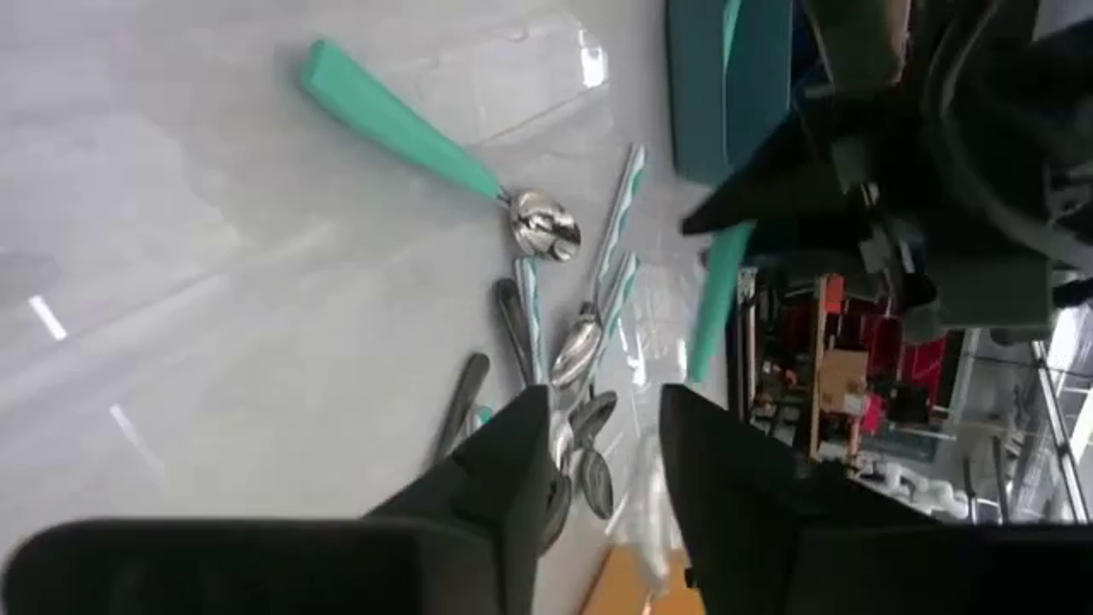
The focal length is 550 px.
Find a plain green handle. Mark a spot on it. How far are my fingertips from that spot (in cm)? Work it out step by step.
Where the fingertips would meet: at (603, 404), depth ~ 10.9 cm
Plain green handle: at (347, 91), depth ~ 19.0 cm
Ahead = object depth - fingertip depth = 19.0 - 10.9 = 8.1 cm
Right of the fingertips ~ -8.1 cm
Down from the fingertips ~ -9.4 cm
Straight-line distance = sqrt(ahead**2 + right**2 + down**2) = sqrt(8.1**2 + (-8.1)**2 + (-9.4)**2) = 14.8 cm
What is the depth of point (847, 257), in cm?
25.3
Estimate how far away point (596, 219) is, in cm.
39.3
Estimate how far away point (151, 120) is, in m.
0.152
